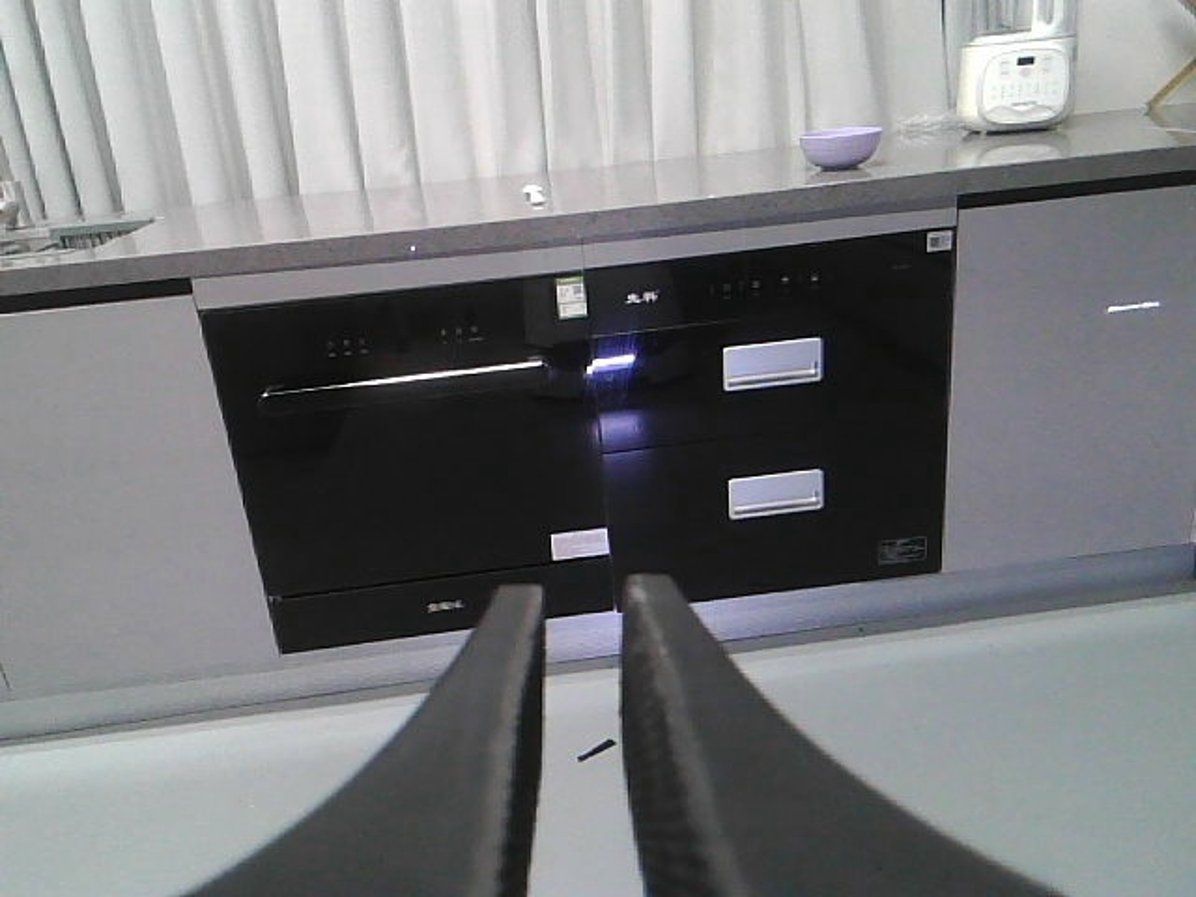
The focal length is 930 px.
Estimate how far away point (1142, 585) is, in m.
1.74
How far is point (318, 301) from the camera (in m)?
1.42
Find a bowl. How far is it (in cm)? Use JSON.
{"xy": [841, 148], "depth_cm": 149.9}
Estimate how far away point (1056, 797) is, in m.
1.30
